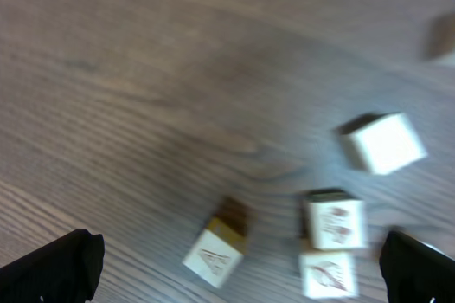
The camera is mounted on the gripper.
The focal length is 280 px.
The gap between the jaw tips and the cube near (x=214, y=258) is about 0.103 metres.
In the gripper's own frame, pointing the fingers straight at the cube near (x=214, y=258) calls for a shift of 0.011 metres to the left and 0.078 metres down.
